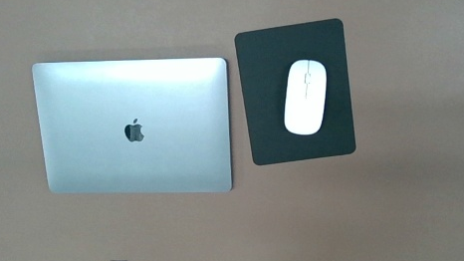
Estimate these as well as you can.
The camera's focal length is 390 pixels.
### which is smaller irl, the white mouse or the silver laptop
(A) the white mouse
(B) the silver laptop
(A)

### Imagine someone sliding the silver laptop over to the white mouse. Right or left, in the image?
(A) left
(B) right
(B)

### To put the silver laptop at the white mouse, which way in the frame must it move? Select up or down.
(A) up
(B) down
(A)

